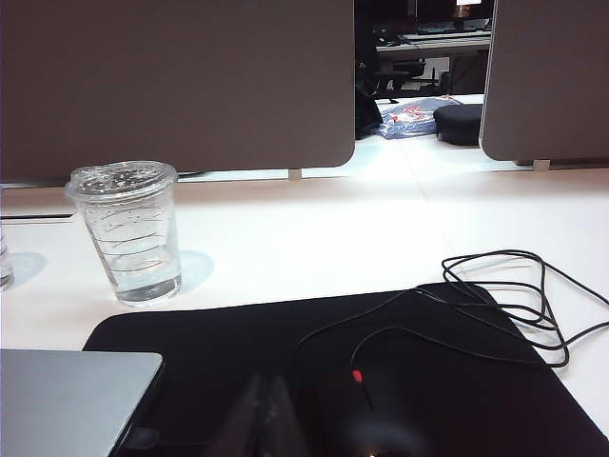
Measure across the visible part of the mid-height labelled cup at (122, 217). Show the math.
Actual size ~ 13.6 cm
Edge pixels: (120, 162), (127, 304)
Size in the image = sqrt((127 - 120)**2 + (304 - 162)**2) = 142 px
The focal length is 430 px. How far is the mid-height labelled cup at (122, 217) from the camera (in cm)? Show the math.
Depth = focal length * actual size / size in the image = 430 * 13.6 / 142 = 41.2 cm
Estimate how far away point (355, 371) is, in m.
0.30
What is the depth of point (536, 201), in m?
0.60
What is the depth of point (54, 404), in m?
0.28
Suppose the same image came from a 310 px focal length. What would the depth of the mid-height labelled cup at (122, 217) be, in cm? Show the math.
Depth = focal length * actual size / size in the image = 310 * 13.6 / 142 = 29.7 cm
